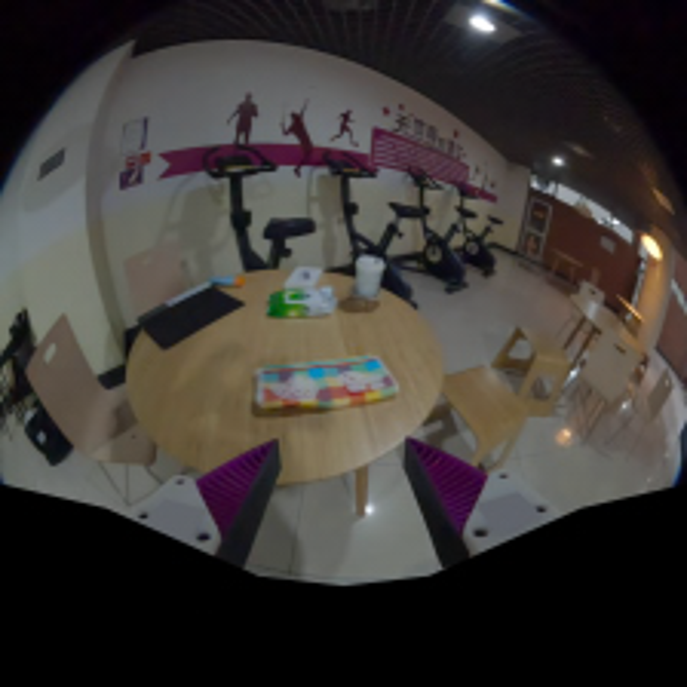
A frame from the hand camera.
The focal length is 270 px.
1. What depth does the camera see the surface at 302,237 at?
259cm
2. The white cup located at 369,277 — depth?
83cm
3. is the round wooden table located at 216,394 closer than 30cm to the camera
No
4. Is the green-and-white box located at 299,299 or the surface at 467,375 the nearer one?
The green-and-white box located at 299,299
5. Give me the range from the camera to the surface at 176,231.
172cm
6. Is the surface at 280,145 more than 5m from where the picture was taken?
No
